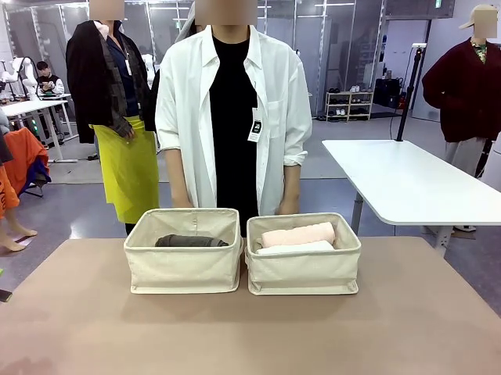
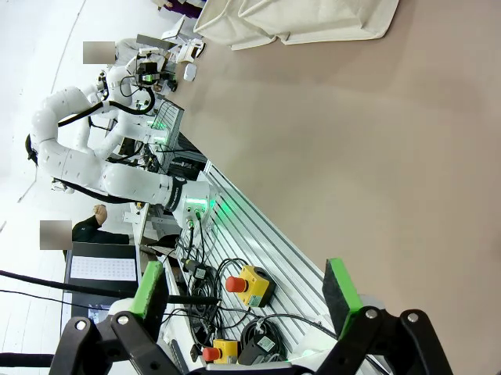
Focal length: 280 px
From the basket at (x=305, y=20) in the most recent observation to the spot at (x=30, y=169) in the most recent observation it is 5388 mm.
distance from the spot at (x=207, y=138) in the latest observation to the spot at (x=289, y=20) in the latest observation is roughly 460 mm
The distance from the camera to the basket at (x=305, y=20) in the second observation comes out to 365 mm.
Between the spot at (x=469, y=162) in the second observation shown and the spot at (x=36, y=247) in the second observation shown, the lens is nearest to the spot at (x=469, y=162) in the second observation shown.
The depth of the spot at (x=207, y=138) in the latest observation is 791 mm.
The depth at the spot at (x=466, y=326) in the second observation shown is 177 mm.
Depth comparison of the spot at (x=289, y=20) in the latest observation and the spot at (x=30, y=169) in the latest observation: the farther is the spot at (x=30, y=169) in the latest observation.
